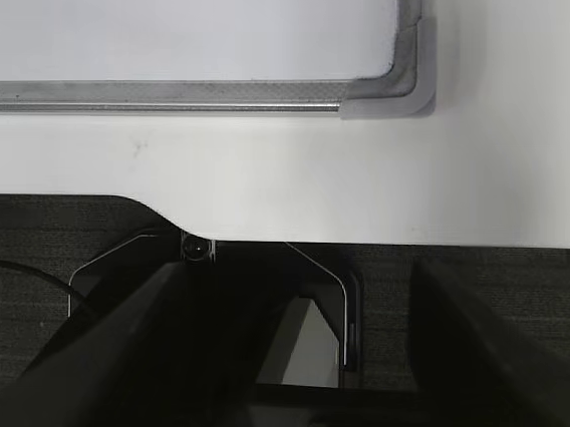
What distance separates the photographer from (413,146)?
25.0 cm

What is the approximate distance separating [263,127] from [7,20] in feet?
0.51

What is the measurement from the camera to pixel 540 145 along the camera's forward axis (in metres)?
0.24

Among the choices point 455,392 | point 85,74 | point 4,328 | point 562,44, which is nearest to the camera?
point 455,392

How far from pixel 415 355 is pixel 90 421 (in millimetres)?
73

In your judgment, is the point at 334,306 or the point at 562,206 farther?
the point at 334,306

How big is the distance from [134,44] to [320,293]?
92.3 cm

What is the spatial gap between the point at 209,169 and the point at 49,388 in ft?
0.67

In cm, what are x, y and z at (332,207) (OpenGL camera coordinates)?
(2.5, 0.3, -26.0)

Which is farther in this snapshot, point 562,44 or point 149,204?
point 149,204

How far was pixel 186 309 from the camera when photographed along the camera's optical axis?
0.382ft

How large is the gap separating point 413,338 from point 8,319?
1536 mm

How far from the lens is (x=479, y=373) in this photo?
0.267 feet

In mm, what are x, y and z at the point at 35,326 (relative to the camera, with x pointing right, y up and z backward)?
(-679, -307, -1396)

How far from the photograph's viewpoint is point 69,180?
0.932 ft

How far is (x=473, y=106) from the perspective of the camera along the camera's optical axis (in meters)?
0.24

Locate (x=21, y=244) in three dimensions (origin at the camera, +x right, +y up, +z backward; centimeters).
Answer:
(-68.9, -7.9, -133.0)

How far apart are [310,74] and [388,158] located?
5.9cm

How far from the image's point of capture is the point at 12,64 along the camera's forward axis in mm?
279

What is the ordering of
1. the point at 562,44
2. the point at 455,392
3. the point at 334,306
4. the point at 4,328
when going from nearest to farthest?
1. the point at 455,392
2. the point at 562,44
3. the point at 334,306
4. the point at 4,328

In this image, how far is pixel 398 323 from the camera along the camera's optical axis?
120.4cm

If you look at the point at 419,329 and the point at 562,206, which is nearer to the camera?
the point at 419,329

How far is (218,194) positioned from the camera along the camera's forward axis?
0.27m
